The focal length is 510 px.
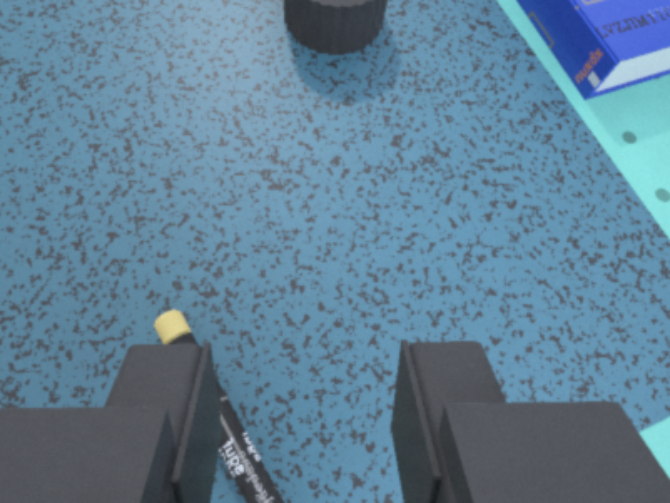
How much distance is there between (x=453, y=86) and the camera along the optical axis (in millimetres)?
224

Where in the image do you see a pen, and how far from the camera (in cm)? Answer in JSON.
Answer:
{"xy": [248, 468], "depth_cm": 15.5}

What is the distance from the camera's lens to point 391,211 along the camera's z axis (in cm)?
20.0

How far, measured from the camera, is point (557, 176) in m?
0.211

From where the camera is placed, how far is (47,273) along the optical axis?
180 mm

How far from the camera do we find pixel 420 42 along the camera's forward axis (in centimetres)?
23.1

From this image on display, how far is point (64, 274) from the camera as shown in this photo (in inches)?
7.10

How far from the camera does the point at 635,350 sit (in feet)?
0.617
